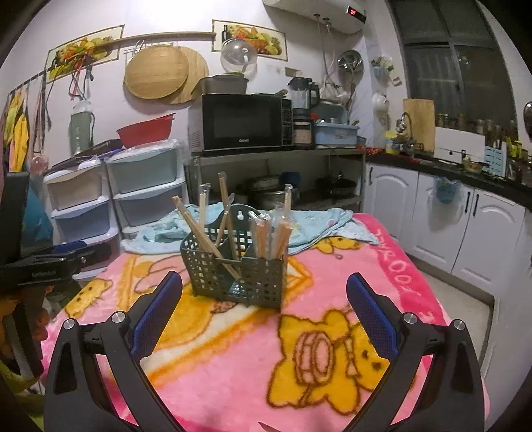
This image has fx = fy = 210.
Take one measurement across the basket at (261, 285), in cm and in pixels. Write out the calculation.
Real size ≈ 17.5 cm
Edges: (228, 300), (242, 204)
Size in the image = √((242 - 228)² + (300 - 204)²) = 97 px
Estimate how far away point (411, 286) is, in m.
0.32
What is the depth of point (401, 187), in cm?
113.3
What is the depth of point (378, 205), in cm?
133.6
